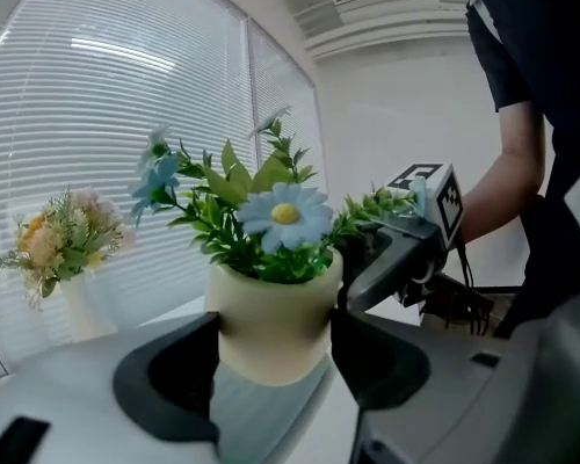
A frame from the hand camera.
<question>what is distance of the cream pot located at column 274, row 328 to the camera</question>
<answer>Roughly 77 mm.</answer>
